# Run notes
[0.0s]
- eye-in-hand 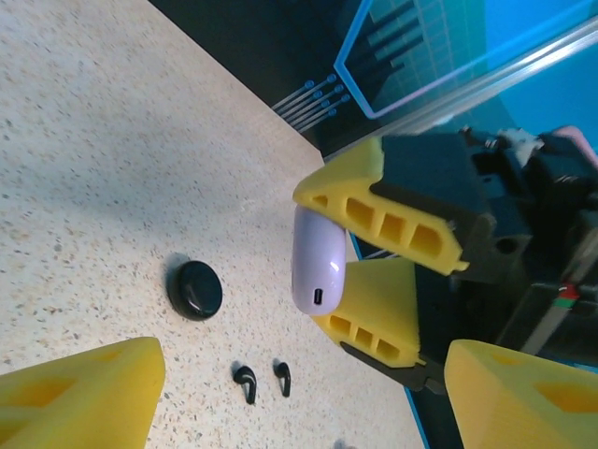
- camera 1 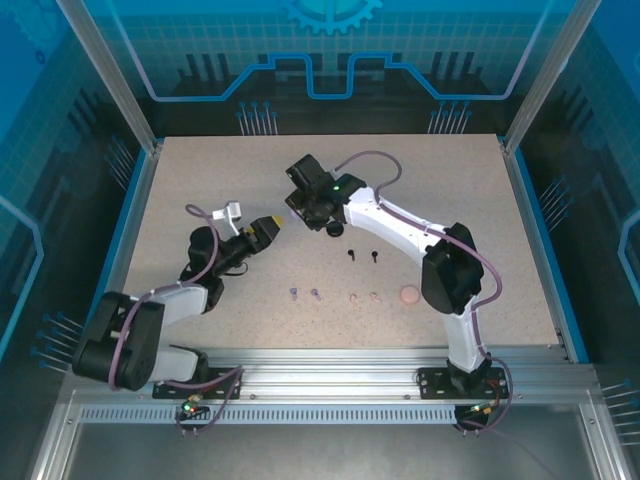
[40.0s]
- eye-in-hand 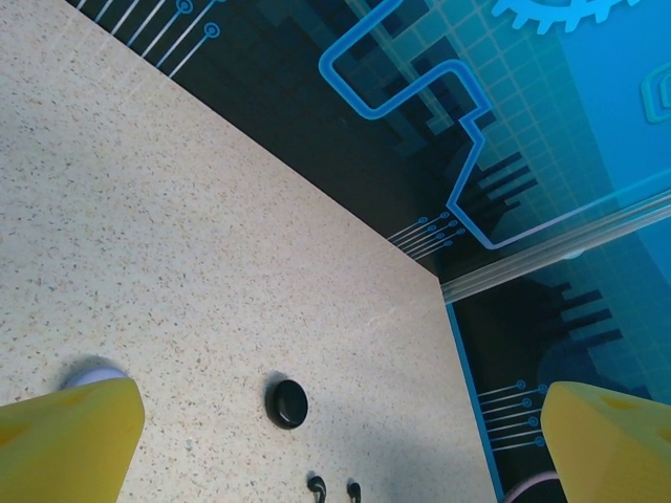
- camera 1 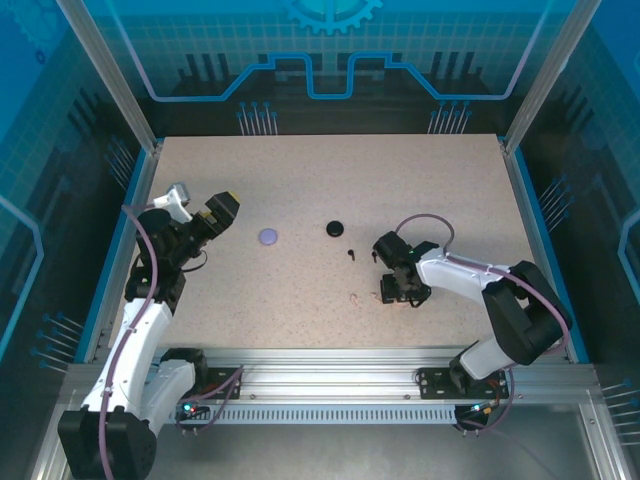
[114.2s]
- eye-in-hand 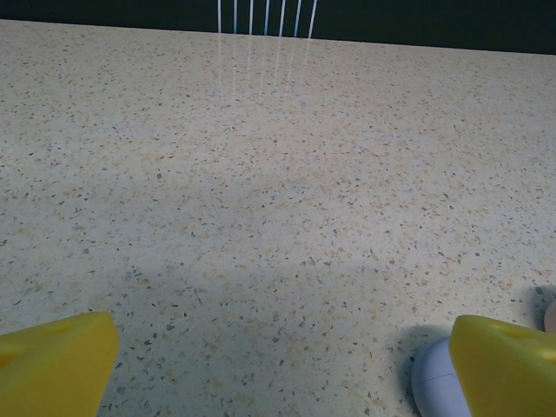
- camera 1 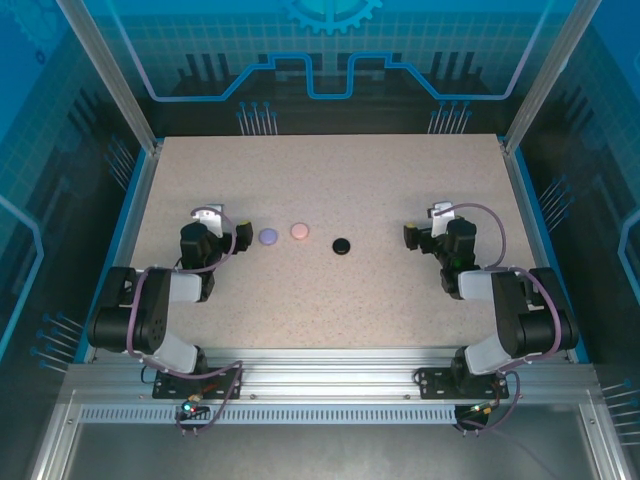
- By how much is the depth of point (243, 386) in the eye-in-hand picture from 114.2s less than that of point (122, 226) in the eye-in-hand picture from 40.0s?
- 21.2 centimeters
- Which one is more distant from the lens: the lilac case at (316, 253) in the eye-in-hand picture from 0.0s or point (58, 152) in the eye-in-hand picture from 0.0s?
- Point (58, 152) in the eye-in-hand picture from 0.0s
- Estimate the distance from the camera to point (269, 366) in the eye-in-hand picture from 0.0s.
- 35.5 centimeters
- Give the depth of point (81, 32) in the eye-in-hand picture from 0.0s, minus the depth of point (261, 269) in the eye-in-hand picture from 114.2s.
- 12.0 centimeters
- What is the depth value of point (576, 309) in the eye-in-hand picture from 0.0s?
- 11.1 centimeters
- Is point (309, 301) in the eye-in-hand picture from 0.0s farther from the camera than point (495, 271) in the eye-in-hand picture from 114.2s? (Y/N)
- N
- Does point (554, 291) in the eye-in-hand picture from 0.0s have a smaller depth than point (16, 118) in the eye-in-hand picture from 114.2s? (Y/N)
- Y
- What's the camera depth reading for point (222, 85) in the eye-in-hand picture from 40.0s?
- 53.2 centimeters
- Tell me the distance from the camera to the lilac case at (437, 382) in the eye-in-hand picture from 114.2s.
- 14.7 centimeters
